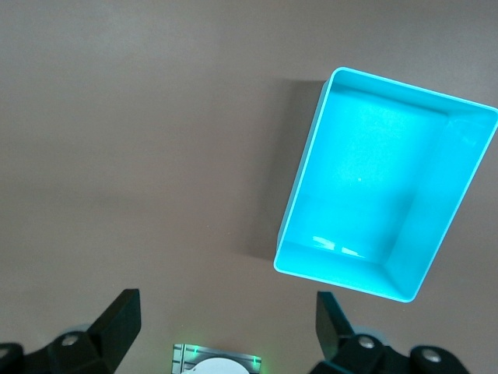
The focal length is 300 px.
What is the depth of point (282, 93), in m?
0.503
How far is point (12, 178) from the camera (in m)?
0.568
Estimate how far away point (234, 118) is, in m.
0.518
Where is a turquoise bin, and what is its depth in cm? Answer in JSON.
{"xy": [394, 149], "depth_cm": 51.9}
